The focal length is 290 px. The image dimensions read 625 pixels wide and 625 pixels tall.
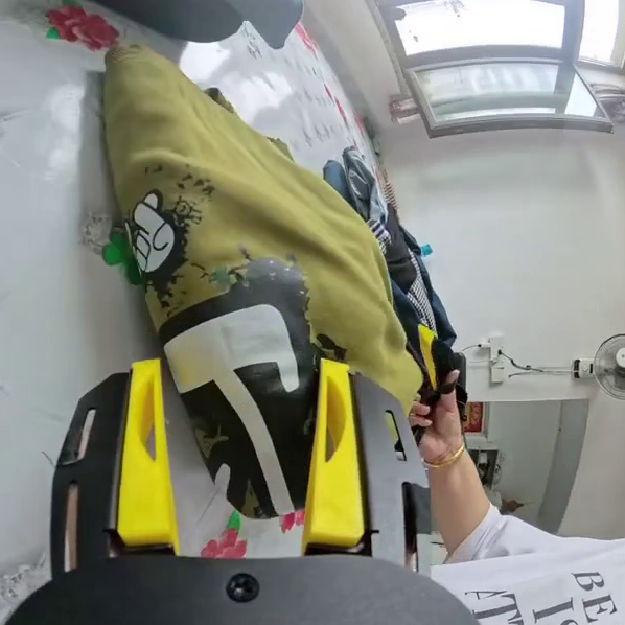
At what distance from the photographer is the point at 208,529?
170 mm

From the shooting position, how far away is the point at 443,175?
98.07 inches

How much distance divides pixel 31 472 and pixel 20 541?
0.119 feet

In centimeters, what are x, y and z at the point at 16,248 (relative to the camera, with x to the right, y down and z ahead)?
(-13.4, -3.8, 8.9)

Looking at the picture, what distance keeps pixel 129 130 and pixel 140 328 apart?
122 mm

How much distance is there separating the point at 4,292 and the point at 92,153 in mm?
104

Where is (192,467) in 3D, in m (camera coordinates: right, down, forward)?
(-0.079, 0.106, 0.169)

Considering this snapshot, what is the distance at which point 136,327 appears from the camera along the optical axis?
0.151 metres

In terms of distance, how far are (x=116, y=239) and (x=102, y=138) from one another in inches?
2.93

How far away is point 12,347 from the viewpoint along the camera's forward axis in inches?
3.23

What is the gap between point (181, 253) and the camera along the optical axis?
128mm

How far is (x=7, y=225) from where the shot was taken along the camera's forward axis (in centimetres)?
8.5

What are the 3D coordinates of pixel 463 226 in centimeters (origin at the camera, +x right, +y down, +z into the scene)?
(136.2, -78.7, 245.7)

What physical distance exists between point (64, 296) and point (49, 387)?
0.047 metres

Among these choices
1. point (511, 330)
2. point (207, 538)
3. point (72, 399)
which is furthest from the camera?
point (511, 330)

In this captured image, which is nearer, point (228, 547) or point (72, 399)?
point (72, 399)

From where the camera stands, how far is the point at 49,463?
8.6 centimetres

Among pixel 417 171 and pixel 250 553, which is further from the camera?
pixel 417 171

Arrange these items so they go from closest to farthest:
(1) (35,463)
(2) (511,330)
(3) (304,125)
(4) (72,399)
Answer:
(1) (35,463) < (4) (72,399) < (3) (304,125) < (2) (511,330)

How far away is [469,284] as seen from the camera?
2450 millimetres

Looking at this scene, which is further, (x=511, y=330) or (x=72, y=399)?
(x=511, y=330)

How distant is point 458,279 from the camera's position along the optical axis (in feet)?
8.156

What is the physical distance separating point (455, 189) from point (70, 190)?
116.24 inches
